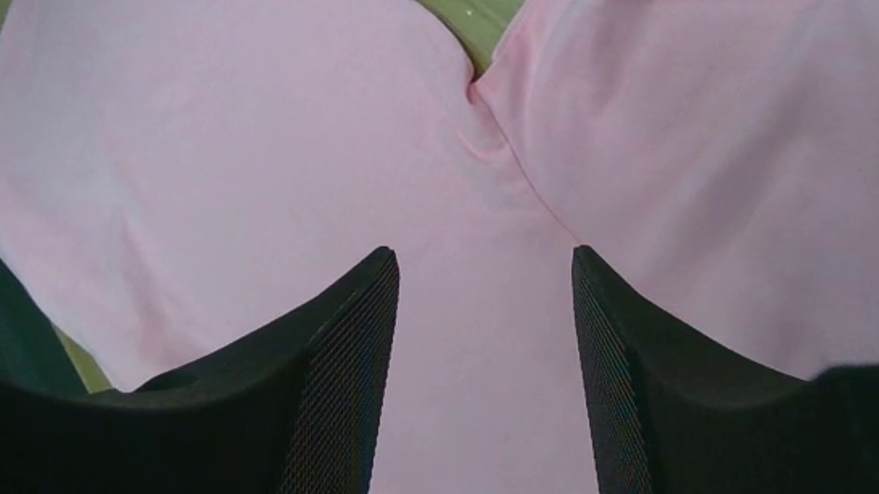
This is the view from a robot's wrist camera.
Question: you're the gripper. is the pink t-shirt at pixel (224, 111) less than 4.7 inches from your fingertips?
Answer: No

